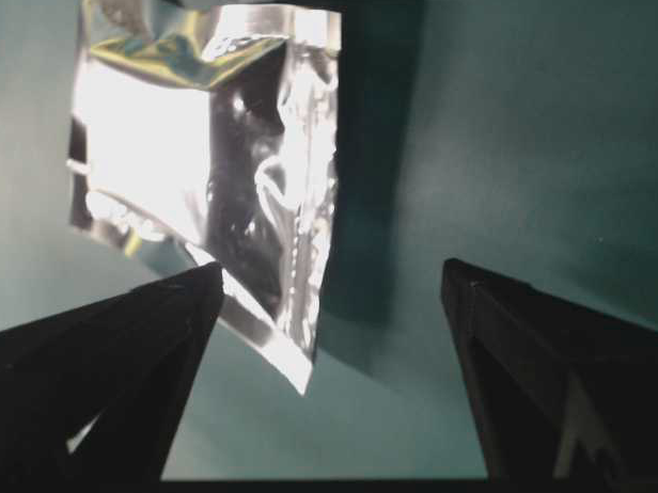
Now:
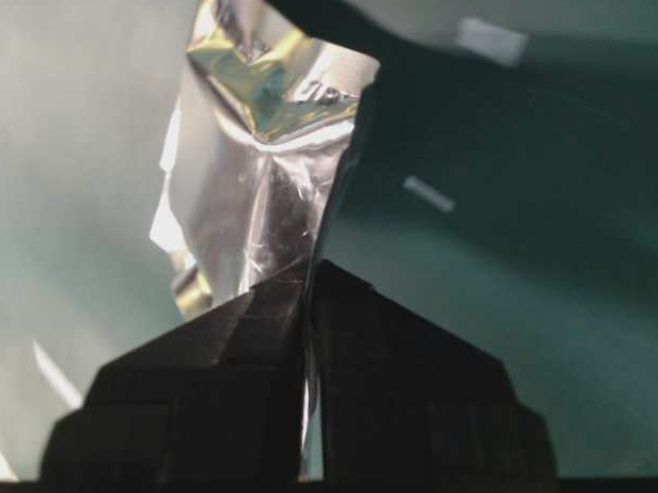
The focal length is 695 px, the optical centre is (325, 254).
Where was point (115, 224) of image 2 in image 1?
[61, 241]
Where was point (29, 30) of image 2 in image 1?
out of view
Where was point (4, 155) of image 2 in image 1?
out of view
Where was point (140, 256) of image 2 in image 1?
[80, 262]
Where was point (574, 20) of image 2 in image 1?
out of view
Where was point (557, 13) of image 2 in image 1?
out of view
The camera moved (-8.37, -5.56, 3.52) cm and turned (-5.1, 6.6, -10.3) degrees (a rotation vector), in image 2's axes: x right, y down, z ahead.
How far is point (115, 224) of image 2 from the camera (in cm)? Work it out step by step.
Match in image 1: (61, 241)
Lens distortion: small
With the camera's turn undone = (61, 241) rotated by (5.1, -6.6, 10.3) degrees = (-25, 119)
Parallax in x = -25 - 115 = -140 px
Pixels from centre = -25 - 325 = -350 px
Depth = (focal length * move right - pixels from centre * move ahead) / parallax = (695 * (-8.37) - (-350) * 3.52) / (-140) = (-5817.15 - (-1232)) / (-140) = -4585.15 / (-140) = 32.8 cm
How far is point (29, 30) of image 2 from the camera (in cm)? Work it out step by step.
Match in image 1: out of view, so can't triangulate
Depth ≈ 35.6 cm
